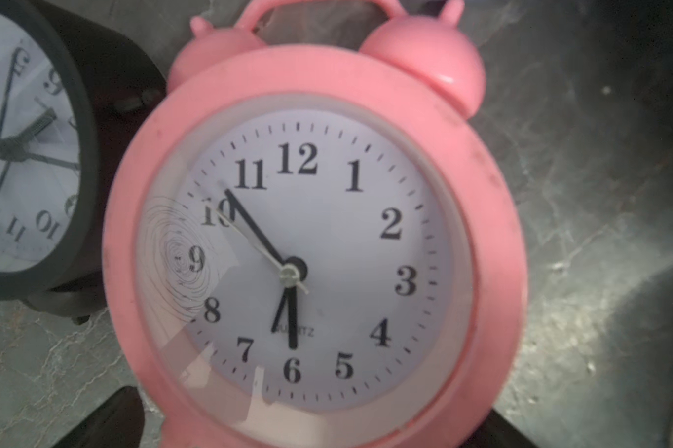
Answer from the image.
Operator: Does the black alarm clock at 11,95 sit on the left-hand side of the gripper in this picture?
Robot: Yes.
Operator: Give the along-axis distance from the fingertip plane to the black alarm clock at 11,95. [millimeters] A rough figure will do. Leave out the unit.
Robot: 40
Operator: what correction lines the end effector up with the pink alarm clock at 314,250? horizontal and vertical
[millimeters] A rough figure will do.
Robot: right 5, then up 41
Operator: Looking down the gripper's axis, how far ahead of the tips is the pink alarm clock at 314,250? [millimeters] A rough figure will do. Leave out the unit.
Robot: 10
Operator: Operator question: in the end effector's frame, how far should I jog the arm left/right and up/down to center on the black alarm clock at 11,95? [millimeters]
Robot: left 85, then up 72
